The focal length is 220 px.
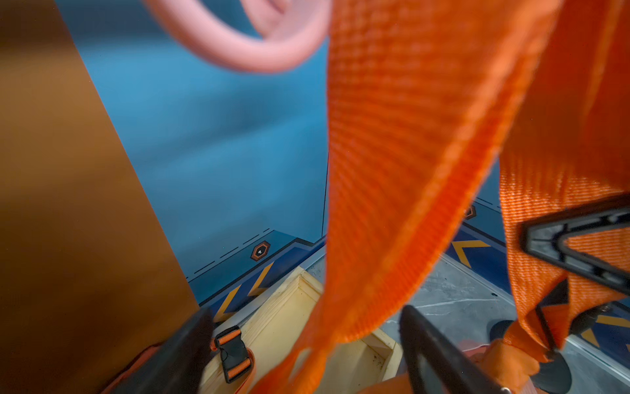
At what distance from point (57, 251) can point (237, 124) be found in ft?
0.742

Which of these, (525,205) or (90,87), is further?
(90,87)

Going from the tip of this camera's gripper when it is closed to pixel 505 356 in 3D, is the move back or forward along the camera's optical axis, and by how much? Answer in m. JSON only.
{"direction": "forward", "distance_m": 0.068}

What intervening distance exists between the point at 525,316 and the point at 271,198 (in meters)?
0.344

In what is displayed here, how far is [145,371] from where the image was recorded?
60 mm

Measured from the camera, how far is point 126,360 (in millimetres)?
342

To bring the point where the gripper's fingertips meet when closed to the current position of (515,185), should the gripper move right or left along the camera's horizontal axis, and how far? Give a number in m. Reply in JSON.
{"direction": "right", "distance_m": 0.110}

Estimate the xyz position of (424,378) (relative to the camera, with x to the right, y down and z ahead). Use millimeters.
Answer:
(42, 63, 80)

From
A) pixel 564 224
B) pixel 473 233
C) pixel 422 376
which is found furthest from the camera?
pixel 473 233

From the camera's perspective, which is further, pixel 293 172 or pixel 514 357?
pixel 293 172

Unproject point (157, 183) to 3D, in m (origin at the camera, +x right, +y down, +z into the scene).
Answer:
(-0.179, -0.011, 0.261)

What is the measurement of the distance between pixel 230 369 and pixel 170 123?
331mm

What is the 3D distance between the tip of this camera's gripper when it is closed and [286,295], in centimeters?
38.7

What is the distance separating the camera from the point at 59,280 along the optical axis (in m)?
0.236

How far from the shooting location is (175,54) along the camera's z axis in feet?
0.718

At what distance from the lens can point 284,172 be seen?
401 millimetres

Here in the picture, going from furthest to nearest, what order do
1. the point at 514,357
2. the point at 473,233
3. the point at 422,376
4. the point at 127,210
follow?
1. the point at 473,233
2. the point at 127,210
3. the point at 514,357
4. the point at 422,376

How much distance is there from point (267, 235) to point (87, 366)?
0.300 metres

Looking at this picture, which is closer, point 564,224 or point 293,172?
point 564,224

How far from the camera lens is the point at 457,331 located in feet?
1.464

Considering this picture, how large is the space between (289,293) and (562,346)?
393mm

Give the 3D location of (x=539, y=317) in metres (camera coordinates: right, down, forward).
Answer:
(0.141, 0.071, 0.134)

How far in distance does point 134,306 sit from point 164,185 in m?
0.179

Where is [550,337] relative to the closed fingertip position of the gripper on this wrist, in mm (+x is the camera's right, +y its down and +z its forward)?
(147, 32, 39)

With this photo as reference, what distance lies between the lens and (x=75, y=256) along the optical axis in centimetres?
23.7

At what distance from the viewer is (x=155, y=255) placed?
30.0 centimetres

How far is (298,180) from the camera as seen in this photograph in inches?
17.27
